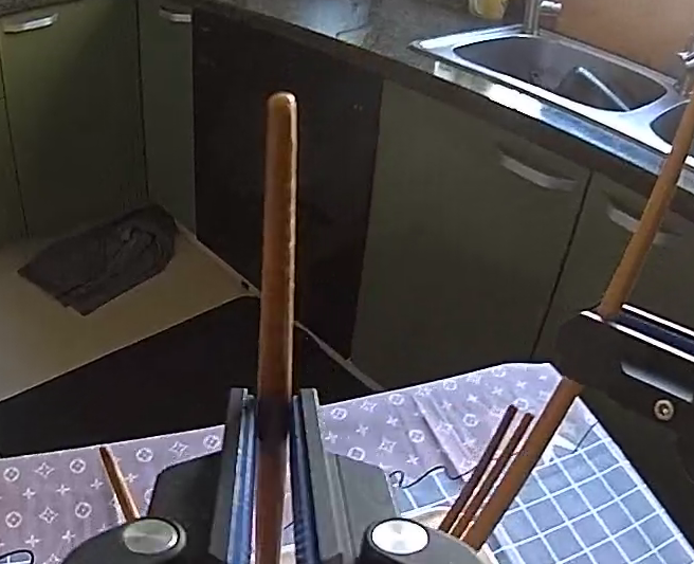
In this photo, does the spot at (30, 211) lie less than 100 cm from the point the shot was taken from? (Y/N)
N
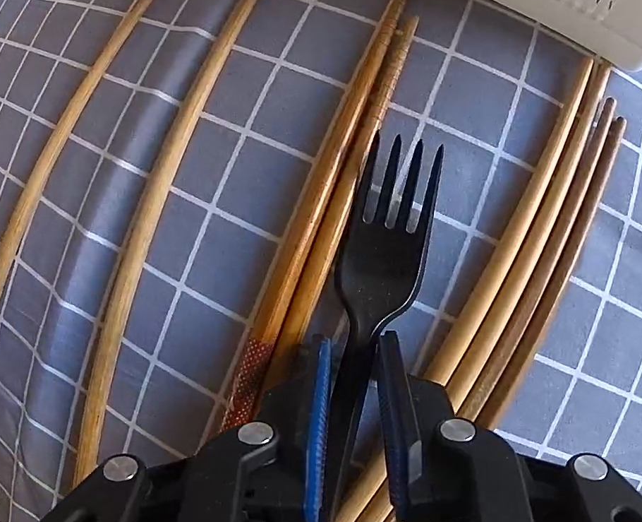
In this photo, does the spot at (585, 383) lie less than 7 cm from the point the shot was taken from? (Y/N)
N
